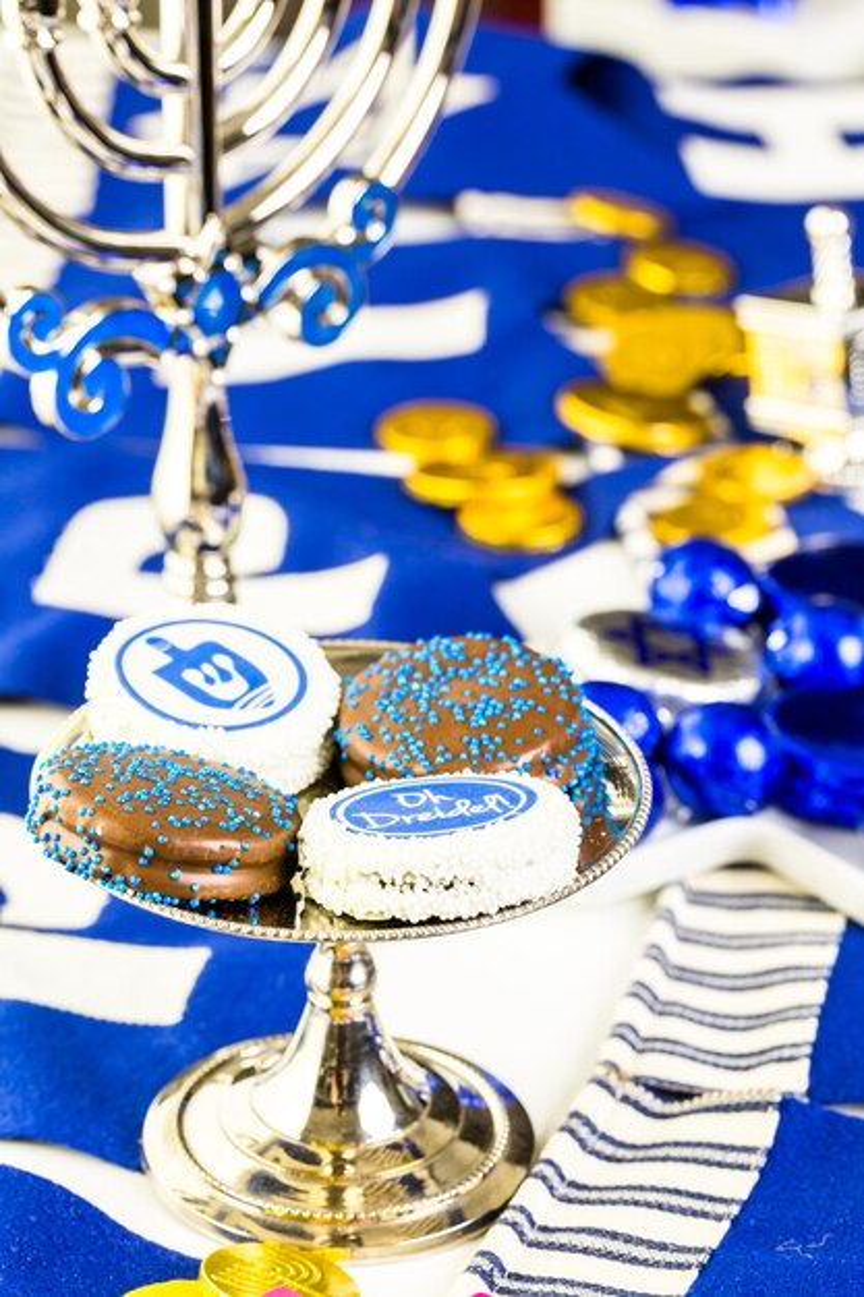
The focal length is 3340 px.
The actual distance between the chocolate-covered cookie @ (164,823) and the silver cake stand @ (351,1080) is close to 0.075 meters.
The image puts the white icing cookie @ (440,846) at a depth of 0.547 meters.
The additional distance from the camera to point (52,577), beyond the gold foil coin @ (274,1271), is 0.266 meters.
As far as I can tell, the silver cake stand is 0.600 meters from the camera.
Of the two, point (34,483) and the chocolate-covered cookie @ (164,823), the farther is point (34,483).
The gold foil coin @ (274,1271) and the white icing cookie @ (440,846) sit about 0.077 meters from each other.
